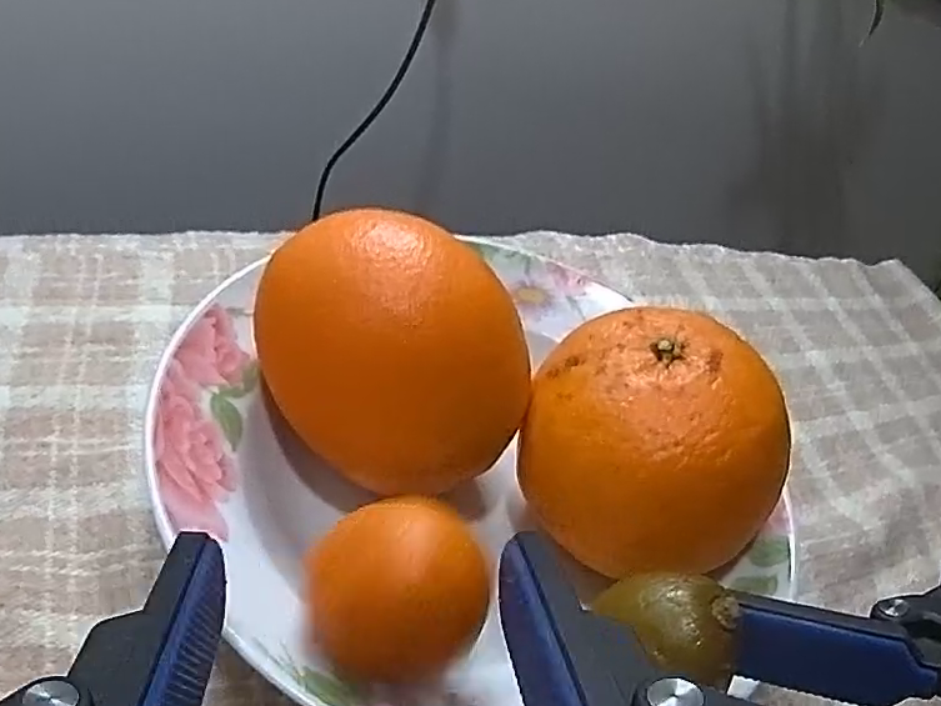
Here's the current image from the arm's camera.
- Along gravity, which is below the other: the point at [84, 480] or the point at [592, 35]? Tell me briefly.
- It's the point at [84, 480].
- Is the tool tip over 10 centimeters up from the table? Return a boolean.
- False.
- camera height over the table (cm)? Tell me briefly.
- It's 17.2 centimeters up.
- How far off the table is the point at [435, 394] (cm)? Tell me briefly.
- It's 5.0 centimeters up.
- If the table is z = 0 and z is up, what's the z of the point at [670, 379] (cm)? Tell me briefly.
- Its height is 6.6 centimeters.
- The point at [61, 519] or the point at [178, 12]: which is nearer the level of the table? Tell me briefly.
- It's the point at [61, 519].
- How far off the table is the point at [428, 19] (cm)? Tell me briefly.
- Its height is 4.4 centimeters.
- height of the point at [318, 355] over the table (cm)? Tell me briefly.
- It's 4.9 centimeters up.
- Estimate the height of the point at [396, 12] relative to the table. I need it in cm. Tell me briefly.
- It's 4.7 centimeters up.
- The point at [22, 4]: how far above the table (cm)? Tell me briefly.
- It's 4.0 centimeters up.
